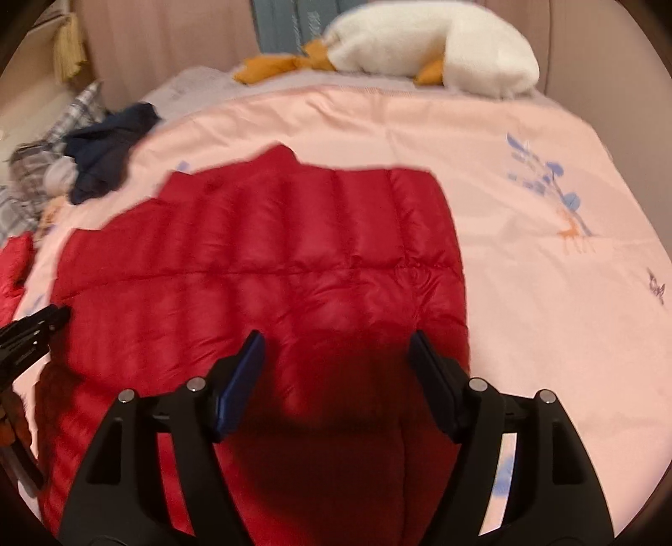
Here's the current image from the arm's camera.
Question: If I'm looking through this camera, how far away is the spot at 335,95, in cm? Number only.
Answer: 34.3

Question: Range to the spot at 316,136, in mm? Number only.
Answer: 361

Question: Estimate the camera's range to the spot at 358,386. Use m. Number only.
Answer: 0.110

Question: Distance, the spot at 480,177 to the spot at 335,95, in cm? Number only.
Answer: 25.2

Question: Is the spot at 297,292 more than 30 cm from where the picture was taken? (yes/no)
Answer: no

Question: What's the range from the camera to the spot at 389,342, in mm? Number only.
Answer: 119

